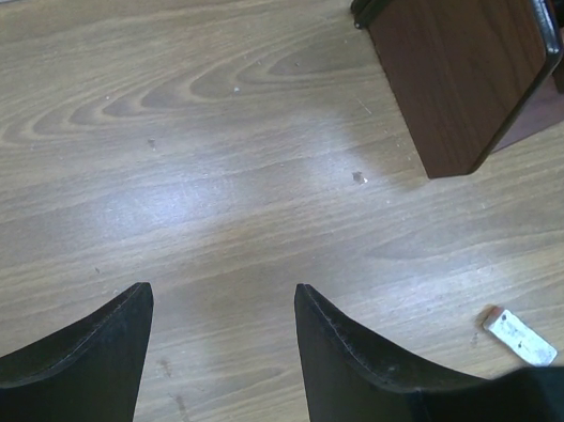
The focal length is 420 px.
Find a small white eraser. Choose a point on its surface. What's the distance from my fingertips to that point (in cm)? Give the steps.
Where the fingertips would meet: pixel (222, 293), depth ≈ 14.9 cm
Small white eraser: pixel (533, 349), depth ≈ 30.8 cm
Ahead = object depth − fingertip depth = 30.8 − 14.9 = 15.9 cm
Right of the fingertips ≈ 22.4 cm
Down from the fingertips ≈ 6.3 cm
Straight-line distance = √(ahead² + right² + down²) = √(15.9² + 22.4² + 6.3²) = 28.2 cm
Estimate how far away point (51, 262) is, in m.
0.296
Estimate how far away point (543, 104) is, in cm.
26.4
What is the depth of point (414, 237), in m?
0.310
